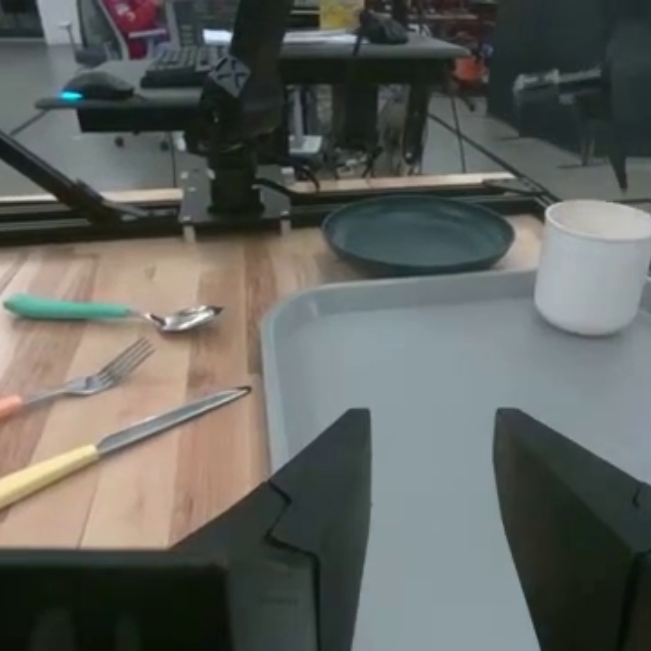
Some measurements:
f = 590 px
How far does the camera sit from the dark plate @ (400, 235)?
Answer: 65.5 cm.
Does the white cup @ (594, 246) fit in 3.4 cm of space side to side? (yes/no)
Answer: No.
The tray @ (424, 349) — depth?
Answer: 46.2 cm.
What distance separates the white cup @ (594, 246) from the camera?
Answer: 43.3 cm.
